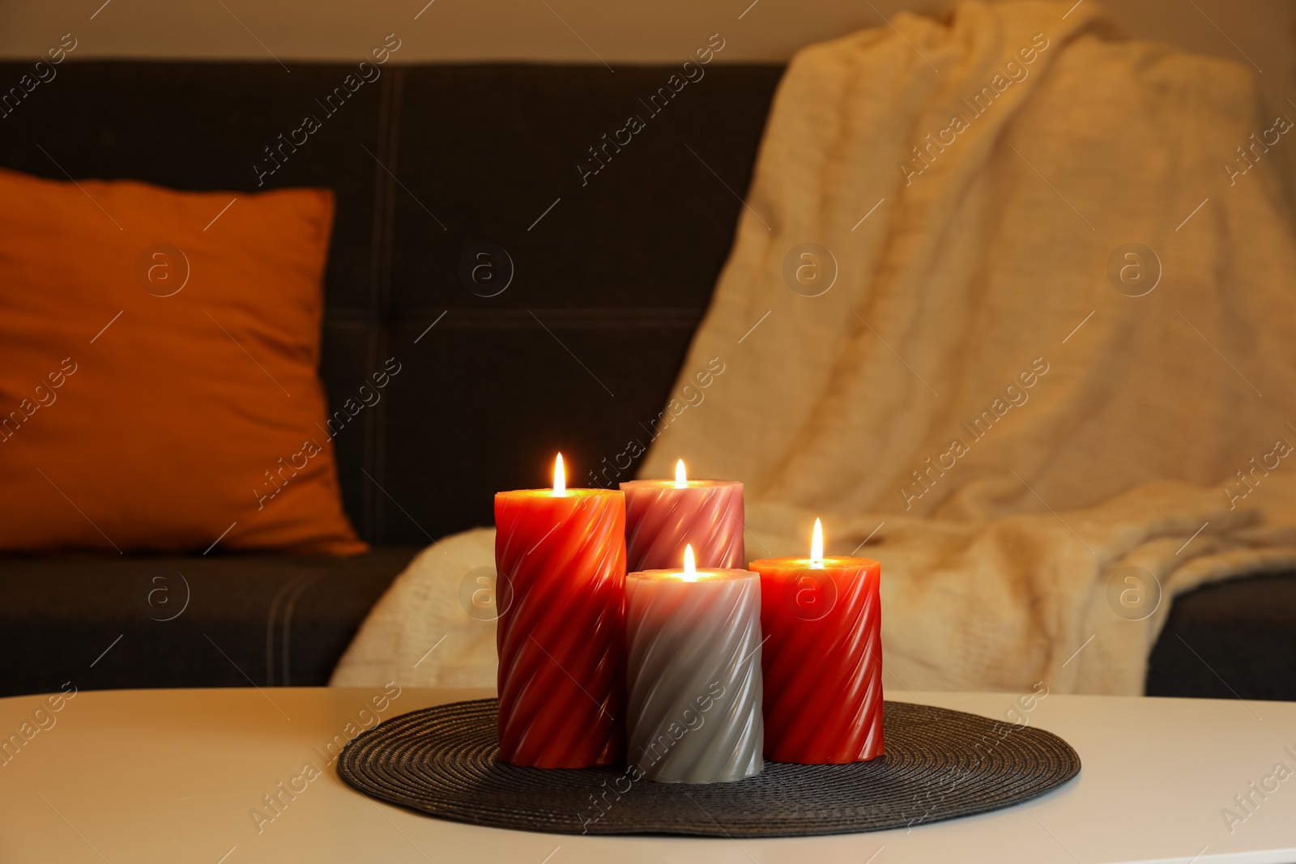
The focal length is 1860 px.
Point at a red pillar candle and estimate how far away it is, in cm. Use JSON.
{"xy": [560, 624], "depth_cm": 99.6}
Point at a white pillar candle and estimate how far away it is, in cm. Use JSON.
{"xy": [693, 675], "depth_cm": 95.1}
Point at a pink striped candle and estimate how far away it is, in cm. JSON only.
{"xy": [684, 522], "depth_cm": 103.4}
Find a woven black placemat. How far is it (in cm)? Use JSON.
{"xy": [742, 809], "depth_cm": 91.7}
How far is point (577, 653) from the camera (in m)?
1.00
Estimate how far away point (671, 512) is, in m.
1.03
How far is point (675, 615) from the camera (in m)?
0.95
